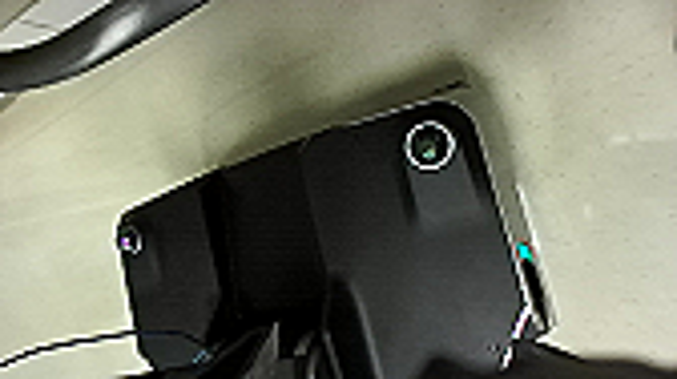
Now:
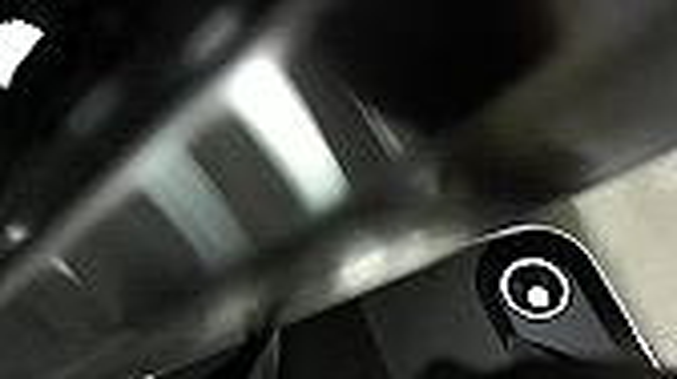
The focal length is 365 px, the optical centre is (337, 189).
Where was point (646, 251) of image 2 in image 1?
[554, 173]
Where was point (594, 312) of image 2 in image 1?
[466, 170]
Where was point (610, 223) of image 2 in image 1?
[531, 146]
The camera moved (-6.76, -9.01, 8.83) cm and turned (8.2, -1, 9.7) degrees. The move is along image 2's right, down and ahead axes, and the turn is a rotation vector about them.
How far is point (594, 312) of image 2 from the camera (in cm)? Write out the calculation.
Match in image 1: (466, 170)
Lens distortion: small
Corrected for the turn = (466, 170) rotated by (-8.2, 1, -9.7) degrees = (472, 200)
Parallax in x = 472 − 594 = -122 px
Pixels from centre = 472 − 337 = 135 px
Depth = (focal length × move right − pixels from centre × move ahead) / parallax = (365 × (-6.76) − 135 × 8.83) / (-122) = (-2467.4 − 1192.05) / (-122) = -3659.45 / (-122) = 30.0 cm
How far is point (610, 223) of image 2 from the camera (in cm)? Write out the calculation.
Match in image 1: (531, 146)
Lens distortion: small
Corrected for the turn = (531, 146) rotated by (-8.2, 1, -9.7) degrees = (531, 166)
Parallax in x = 531 − 610 = -79 px
Pixels from centre = 531 − 337 = 194 px
Depth = (focal length × move right − pixels from centre × move ahead) / parallax = (365 × (-6.76) − 194 × 8.83) / (-79) = (-2467.4 − 1713.02) / (-79) = -4180.42 / (-79) = 52.9 cm
